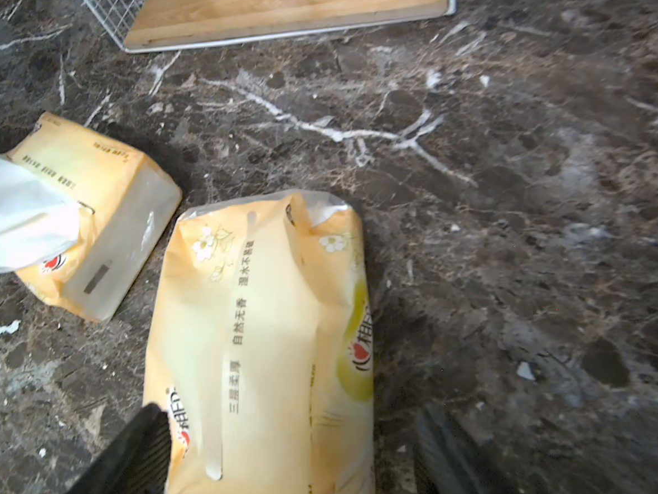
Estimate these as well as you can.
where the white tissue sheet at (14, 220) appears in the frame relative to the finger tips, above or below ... above
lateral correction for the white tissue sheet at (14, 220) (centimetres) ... left: 16.0
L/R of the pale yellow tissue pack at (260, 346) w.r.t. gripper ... left
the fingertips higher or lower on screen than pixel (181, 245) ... lower
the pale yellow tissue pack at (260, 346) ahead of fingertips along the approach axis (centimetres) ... 4.0
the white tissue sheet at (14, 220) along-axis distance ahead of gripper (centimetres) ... 12.7
